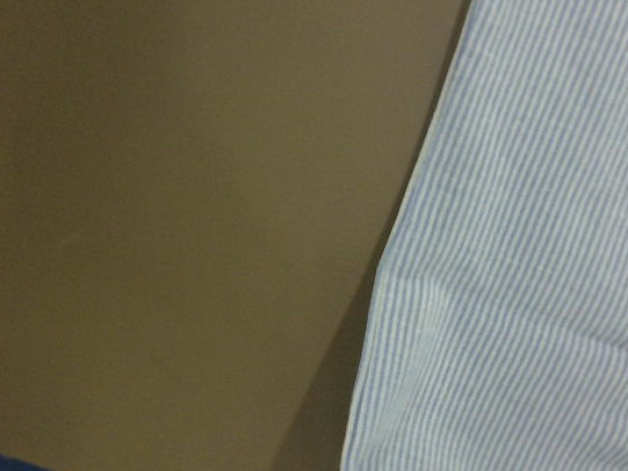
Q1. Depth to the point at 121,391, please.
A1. 0.181 metres.

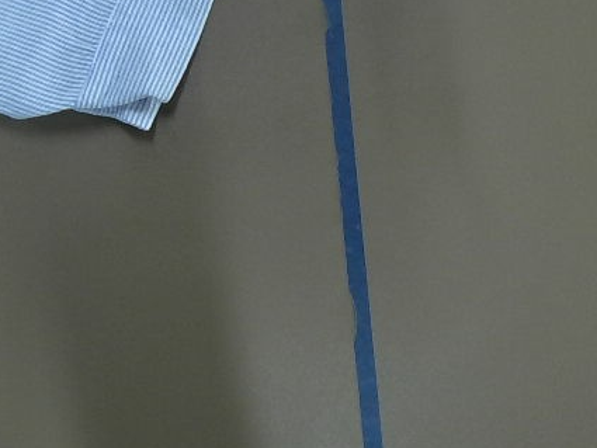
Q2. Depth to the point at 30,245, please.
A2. 0.335 metres.

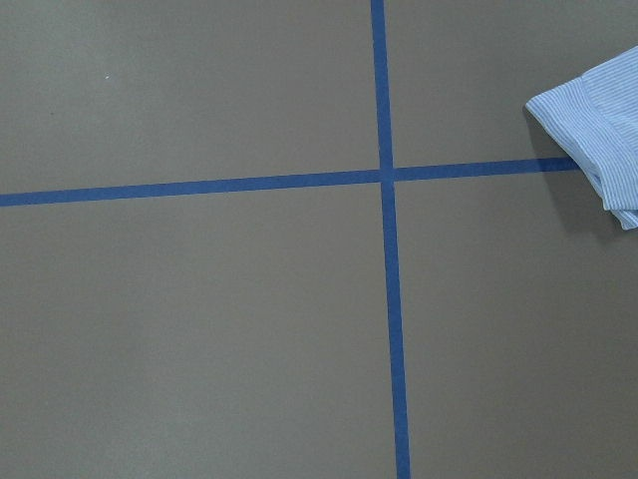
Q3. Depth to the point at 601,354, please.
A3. 0.327 metres.

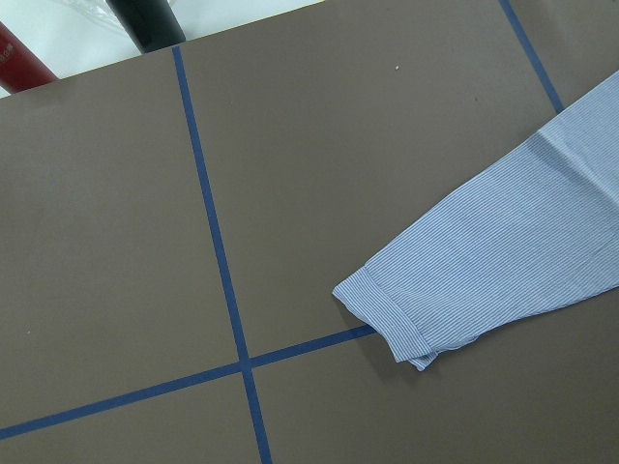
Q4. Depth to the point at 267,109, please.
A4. 0.527 metres.

